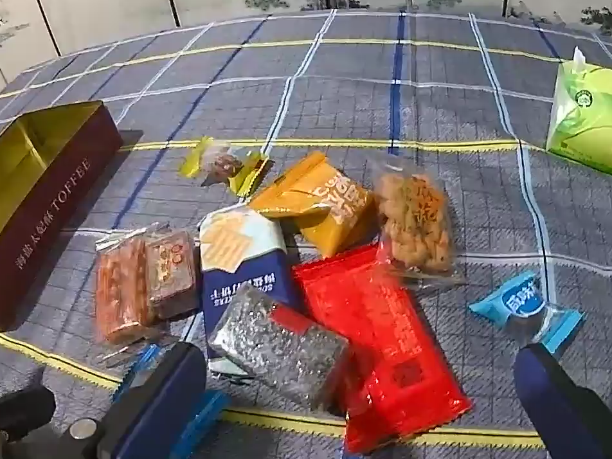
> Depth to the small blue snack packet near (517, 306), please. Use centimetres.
roughly 18.9 cm
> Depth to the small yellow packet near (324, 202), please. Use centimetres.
roughly 22.9 cm
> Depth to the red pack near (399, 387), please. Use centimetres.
roughly 17.6 cm
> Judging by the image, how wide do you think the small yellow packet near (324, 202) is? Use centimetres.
roughly 4.4 cm
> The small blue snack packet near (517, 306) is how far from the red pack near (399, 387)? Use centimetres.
roughly 7.3 cm
